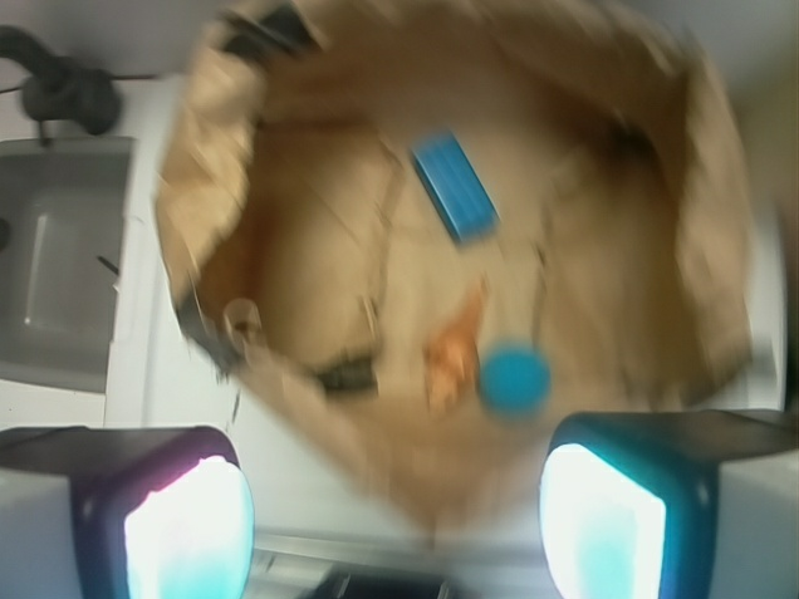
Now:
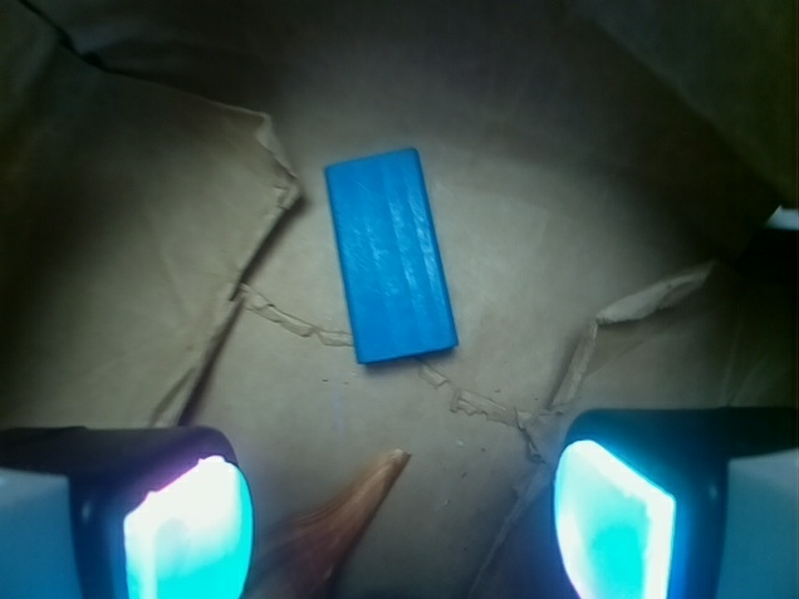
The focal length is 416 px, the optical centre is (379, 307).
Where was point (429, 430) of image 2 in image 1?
[494, 264]
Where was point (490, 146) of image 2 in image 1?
[486, 124]
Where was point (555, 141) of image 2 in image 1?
[516, 114]
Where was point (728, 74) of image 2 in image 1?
[583, 75]
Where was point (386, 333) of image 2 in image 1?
[466, 219]
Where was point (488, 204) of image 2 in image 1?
[492, 152]
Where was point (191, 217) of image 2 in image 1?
[347, 193]
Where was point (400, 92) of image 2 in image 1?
[437, 107]
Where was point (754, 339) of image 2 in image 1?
[631, 182]
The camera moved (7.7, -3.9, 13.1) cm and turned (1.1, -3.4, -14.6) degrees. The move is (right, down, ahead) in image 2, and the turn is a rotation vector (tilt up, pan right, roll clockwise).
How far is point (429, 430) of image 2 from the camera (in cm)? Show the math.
Same point in image 1: (494, 264)
Lens distortion: small
With the camera's turn undone = (494, 264) rotated by (-1.1, 3.4, 14.6) degrees = (527, 305)
Parallax in y = 305 - 430 = -125 px
Pixels from centre = 305 - 307 = -2 px
Depth = (focal length * move down - pixels from centre * move ahead) / parallax = (416 * (-3.9) - (-2) * 13.1) / (-125) = (-1622.4 - (-26.2)) / (-125) = -1596.2 / (-125) = 12.8 cm
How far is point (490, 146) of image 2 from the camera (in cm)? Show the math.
Same point in image 1: (486, 124)
Lens distortion: small
With the camera's turn undone = (486, 124) rotated by (-1.1, 3.4, 14.6) degrees = (554, 166)
Parallax in x = 554 - 490 = 64 px
Pixels from centre = 554 - 379 = 175 px
Depth = (focal length * move right - pixels from centre * move ahead) / parallax = (416 * 7.7 - 175 * 13.1) / 64 = (3203.2 - 2292.5) / 64 = 910.7 / 64 = 14.2 cm
